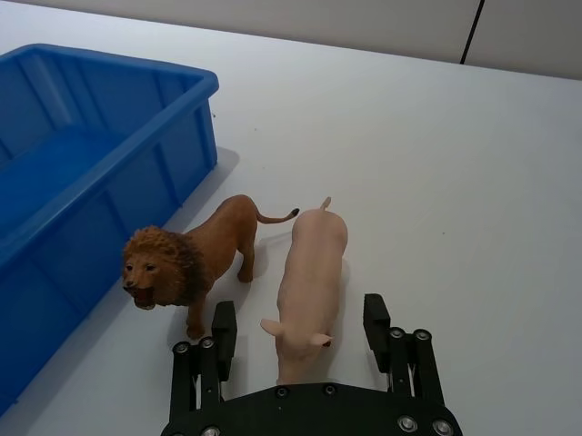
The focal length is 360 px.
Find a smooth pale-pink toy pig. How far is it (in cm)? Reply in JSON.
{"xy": [310, 272], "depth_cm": 17.0}
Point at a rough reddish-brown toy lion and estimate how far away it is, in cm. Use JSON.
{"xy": [204, 254], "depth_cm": 16.1}
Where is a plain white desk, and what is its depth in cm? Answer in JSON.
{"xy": [436, 164], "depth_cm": 29.4}
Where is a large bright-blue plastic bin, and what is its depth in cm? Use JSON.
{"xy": [118, 67], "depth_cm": 26.9}
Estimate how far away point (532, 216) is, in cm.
25.1
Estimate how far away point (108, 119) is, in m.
0.312
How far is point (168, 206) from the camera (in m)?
0.247
